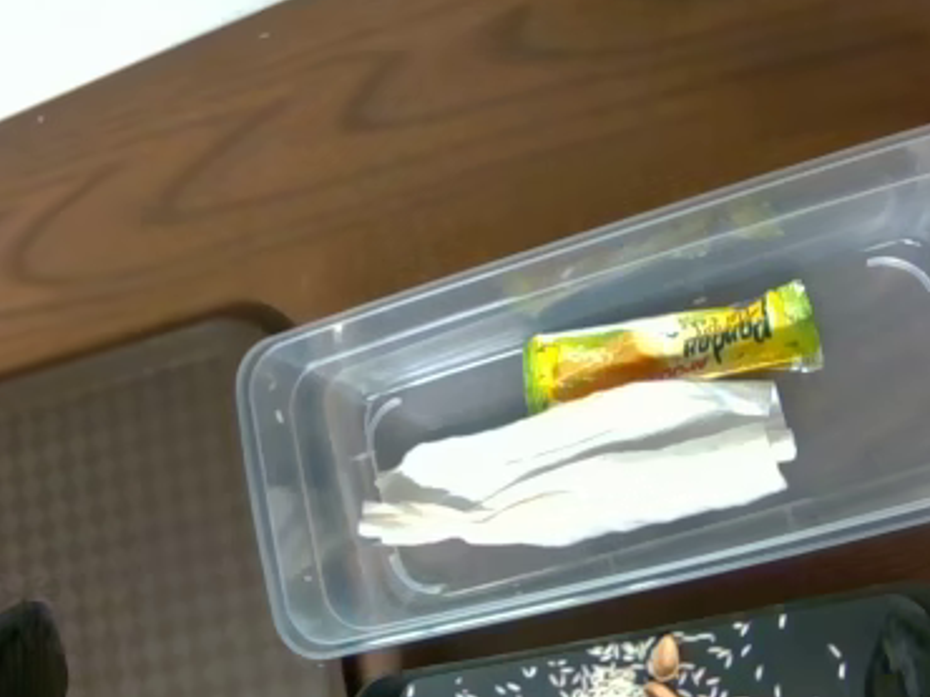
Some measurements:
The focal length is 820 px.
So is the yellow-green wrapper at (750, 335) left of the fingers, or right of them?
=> right
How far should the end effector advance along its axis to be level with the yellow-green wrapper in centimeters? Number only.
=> 27
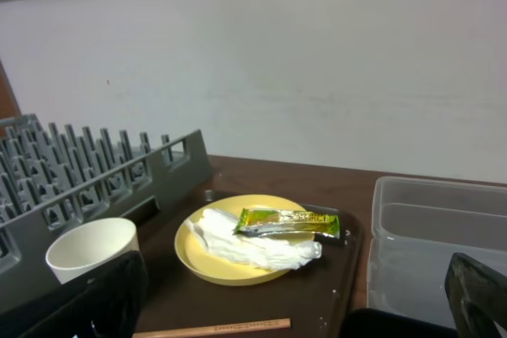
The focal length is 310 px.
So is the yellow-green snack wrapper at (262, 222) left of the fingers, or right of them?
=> left
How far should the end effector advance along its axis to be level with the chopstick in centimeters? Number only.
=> 13
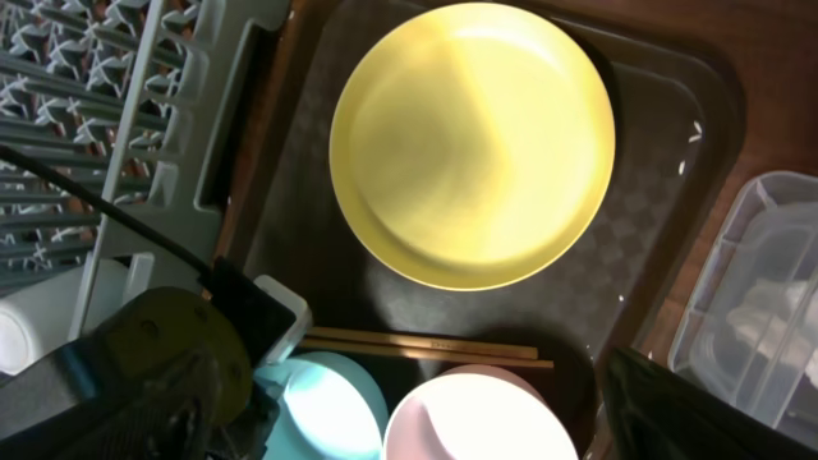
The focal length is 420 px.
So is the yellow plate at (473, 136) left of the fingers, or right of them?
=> right
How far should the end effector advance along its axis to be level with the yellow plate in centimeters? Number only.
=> 21
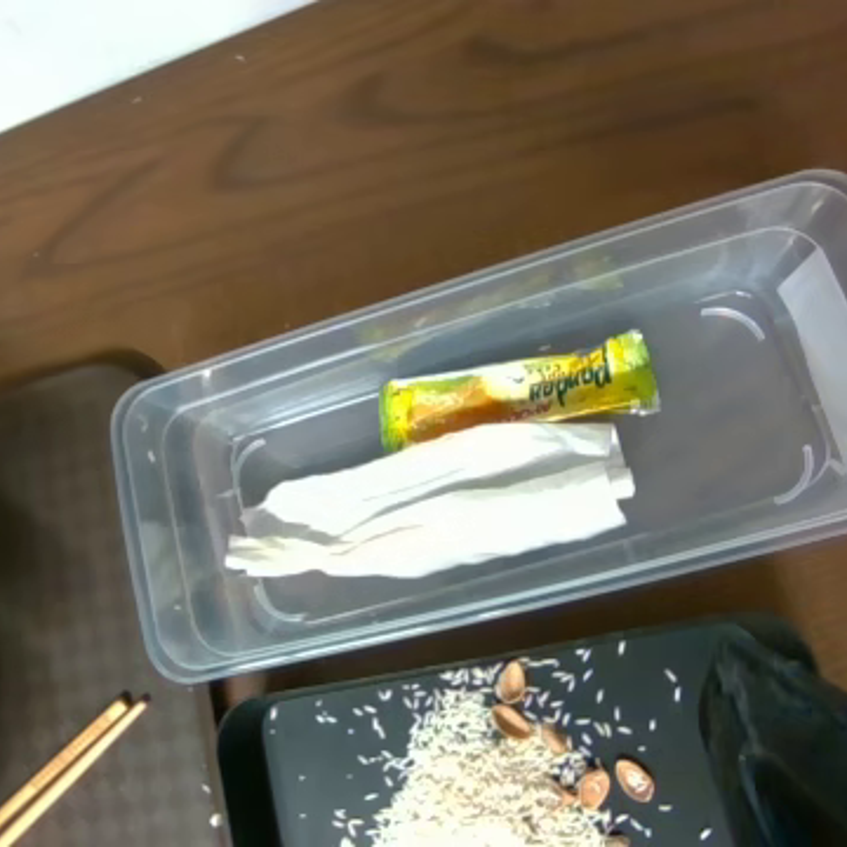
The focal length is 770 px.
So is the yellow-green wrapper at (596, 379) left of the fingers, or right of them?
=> right
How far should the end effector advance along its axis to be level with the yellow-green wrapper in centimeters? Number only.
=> 27
